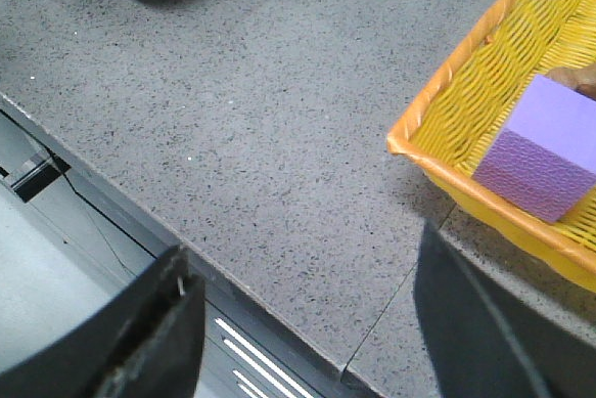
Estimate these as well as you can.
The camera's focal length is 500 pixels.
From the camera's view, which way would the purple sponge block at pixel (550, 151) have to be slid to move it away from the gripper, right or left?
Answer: right
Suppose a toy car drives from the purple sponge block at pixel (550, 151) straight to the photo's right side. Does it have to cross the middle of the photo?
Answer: no
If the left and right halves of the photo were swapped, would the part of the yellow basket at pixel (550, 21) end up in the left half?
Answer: yes
